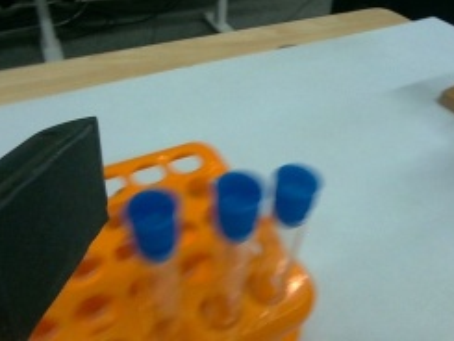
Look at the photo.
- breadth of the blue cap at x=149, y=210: 0.012 metres.
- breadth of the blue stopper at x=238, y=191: 0.012 metres.
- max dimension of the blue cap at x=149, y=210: 0.020 metres.
